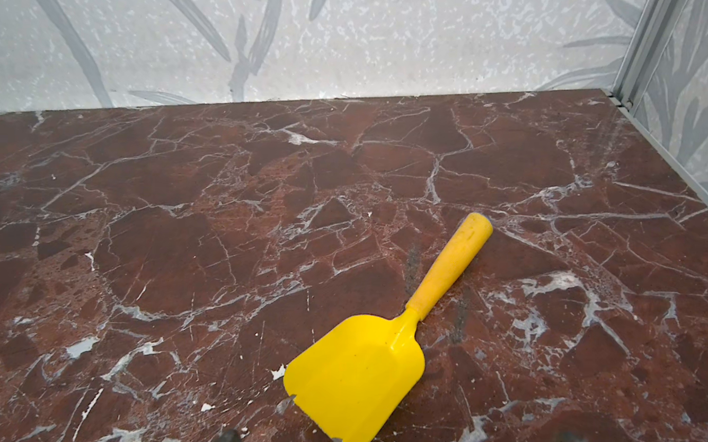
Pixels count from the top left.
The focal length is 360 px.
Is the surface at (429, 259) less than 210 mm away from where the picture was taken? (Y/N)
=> N
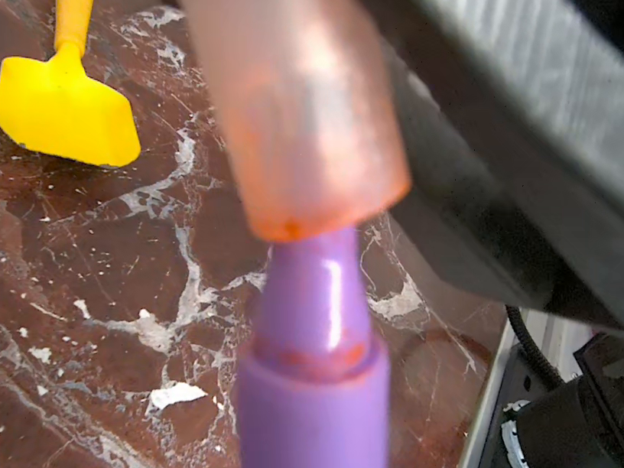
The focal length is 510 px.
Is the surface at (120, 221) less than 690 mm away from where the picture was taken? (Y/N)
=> Y
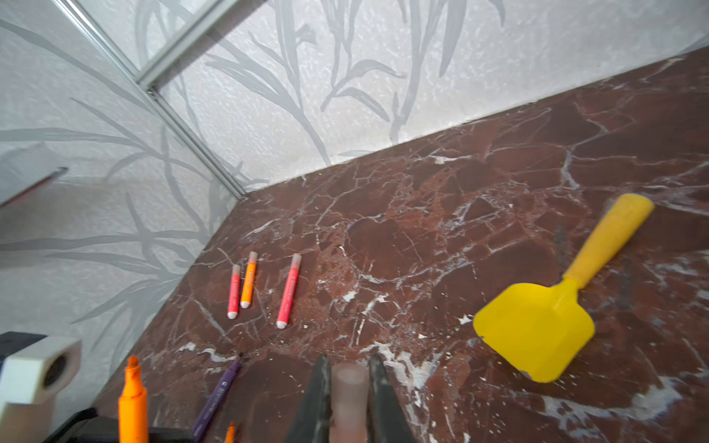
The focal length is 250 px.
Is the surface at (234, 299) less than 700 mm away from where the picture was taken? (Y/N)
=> Y
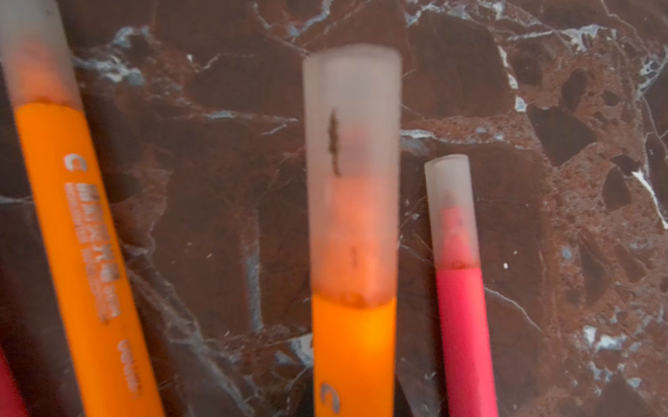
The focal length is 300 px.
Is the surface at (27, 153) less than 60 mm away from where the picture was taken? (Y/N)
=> N
